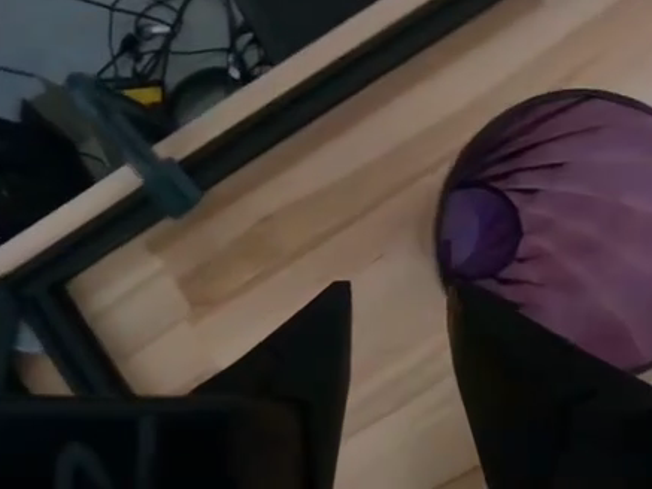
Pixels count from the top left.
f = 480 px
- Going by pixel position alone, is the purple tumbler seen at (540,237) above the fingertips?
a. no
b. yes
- b
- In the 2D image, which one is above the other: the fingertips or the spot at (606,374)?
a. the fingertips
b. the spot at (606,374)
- a
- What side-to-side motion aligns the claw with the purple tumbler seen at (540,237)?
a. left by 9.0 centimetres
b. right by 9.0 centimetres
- b
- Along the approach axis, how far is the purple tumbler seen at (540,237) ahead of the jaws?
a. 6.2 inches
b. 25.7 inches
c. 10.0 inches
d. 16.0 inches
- a
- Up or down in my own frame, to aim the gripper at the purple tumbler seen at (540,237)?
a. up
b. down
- b
